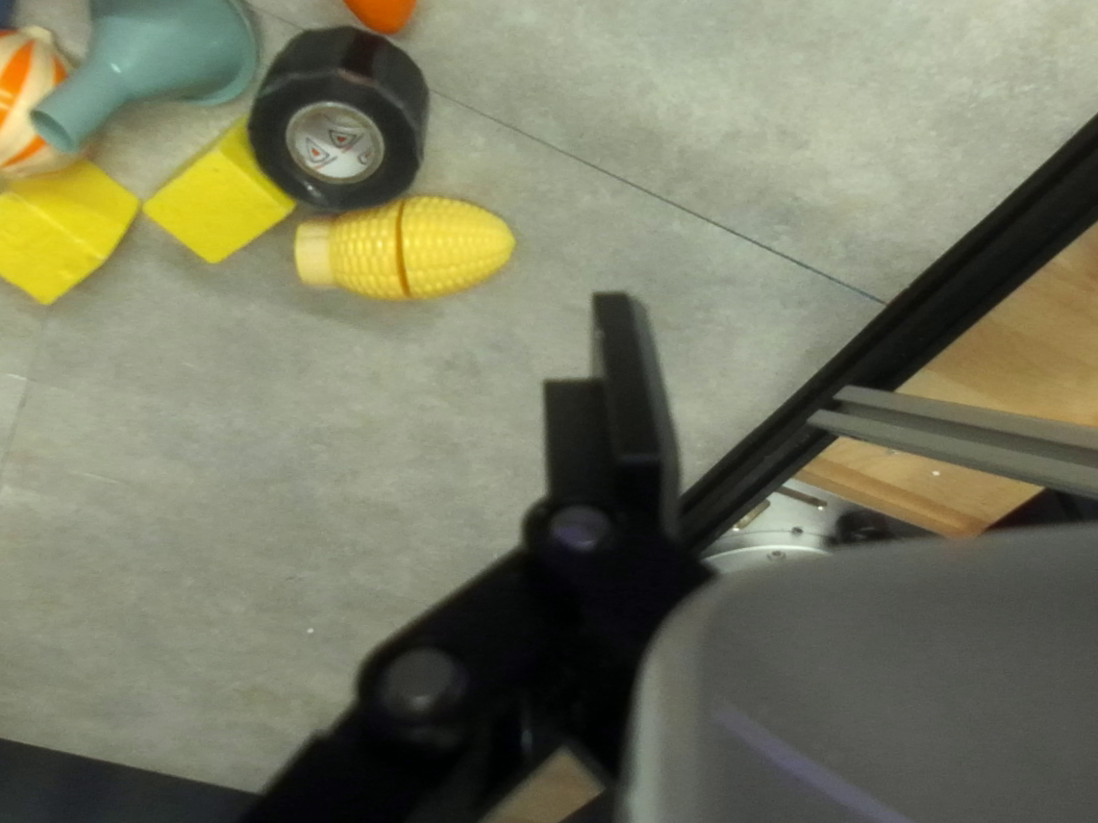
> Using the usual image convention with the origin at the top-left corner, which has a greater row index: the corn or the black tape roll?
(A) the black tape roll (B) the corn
B
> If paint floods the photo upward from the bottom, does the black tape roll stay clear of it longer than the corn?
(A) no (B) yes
B
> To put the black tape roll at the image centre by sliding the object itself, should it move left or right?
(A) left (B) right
B
